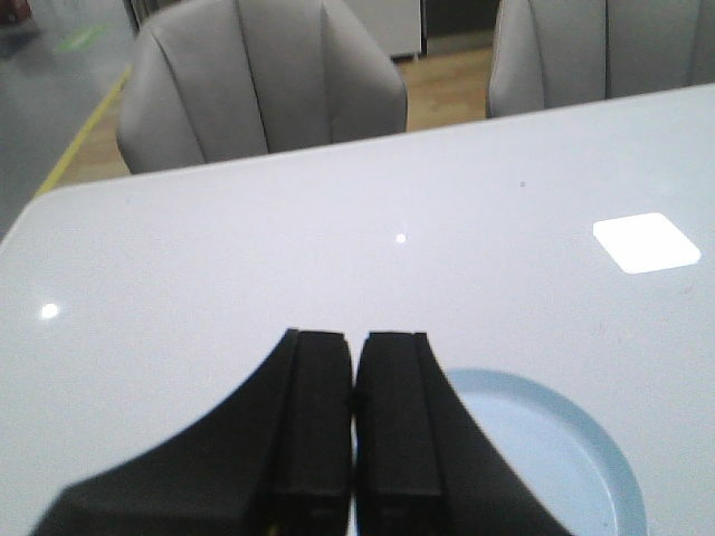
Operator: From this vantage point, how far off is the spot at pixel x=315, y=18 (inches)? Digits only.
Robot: 38.6
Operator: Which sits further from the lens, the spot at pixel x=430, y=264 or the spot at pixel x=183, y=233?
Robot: spot at pixel x=183, y=233
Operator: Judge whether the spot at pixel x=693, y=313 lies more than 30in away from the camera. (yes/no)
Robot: No
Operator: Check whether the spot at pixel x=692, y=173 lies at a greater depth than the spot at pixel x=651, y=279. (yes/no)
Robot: Yes
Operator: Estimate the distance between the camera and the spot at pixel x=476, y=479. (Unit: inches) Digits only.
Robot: 2.9
